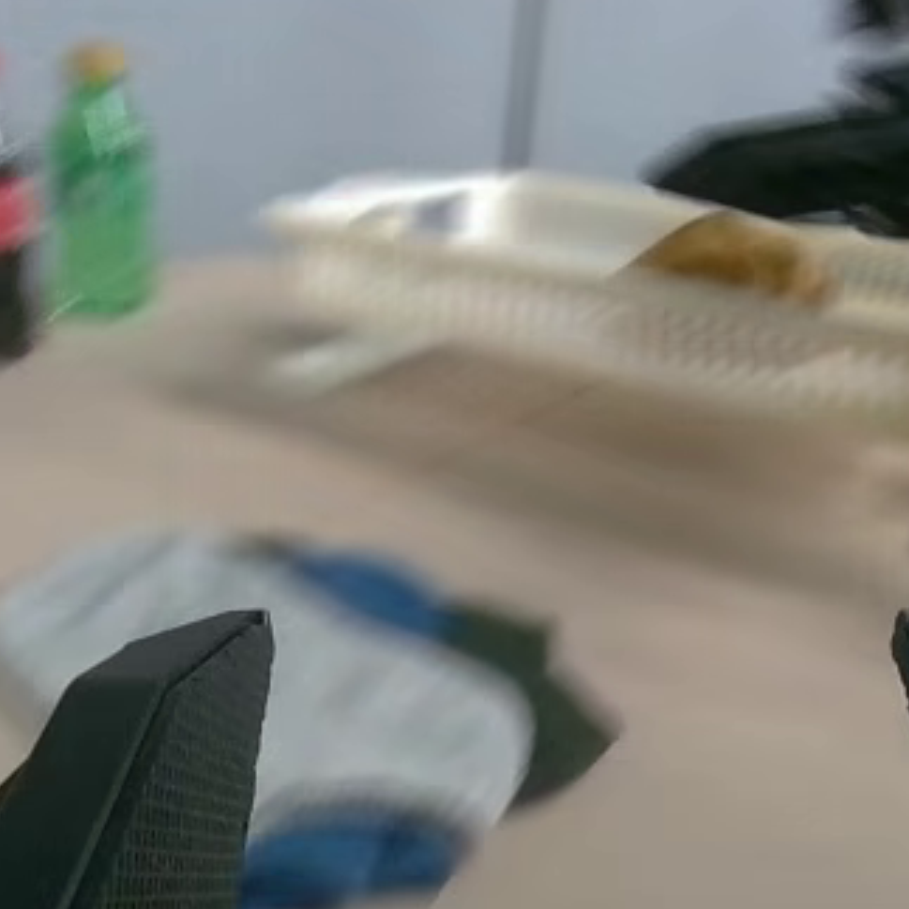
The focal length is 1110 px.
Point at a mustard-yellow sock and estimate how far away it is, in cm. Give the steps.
Location: (733, 251)
Endpoints: (663, 236), (826, 270)
Span in the image = sqrt((826 - 663)^2 + (270 - 236)^2) = 167 px
Physical span ≈ 6.6 cm
Depth = focal length * physical span / span in the image = 1110 * 6.6 / 167 = 43.9 cm
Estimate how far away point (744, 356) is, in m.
0.444
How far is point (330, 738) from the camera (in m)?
0.270
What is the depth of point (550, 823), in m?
0.294
